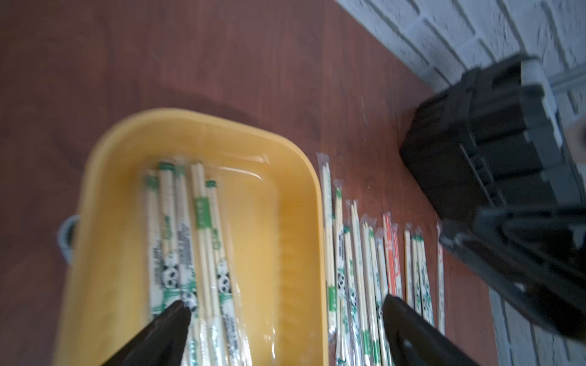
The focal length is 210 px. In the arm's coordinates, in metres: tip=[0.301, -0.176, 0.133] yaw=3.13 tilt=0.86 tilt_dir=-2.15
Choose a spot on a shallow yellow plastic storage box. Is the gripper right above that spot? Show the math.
Shallow yellow plastic storage box: pixel (269, 193)
Where the gripper would land: (223, 268)
Error right in the picture ~ 0.046 m
Error up in the picture ~ 0.072 m
Picture right, in the arm's axes = (cos(yaw), sin(yaw)) = (cos(3.13), sin(3.13)) = (-1.000, 0.012)
Picture up, in the arm's axes = (-sin(yaw), cos(yaw)) = (-0.012, -1.000)
Move = error right * picture right + error up * picture up = 0.046 * (-1.000, 0.012) + 0.072 * (-0.012, -1.000) = (-0.047, -0.071) m
Target = tip + move = (0.301, -0.176) + (-0.047, -0.071) = (0.254, -0.247) m
Length of the move = sqrt((-0.047)**2 + (-0.071)**2) = 0.085 m
Lined up (within 0.02 m)? 0.085 >= 0.02, so no
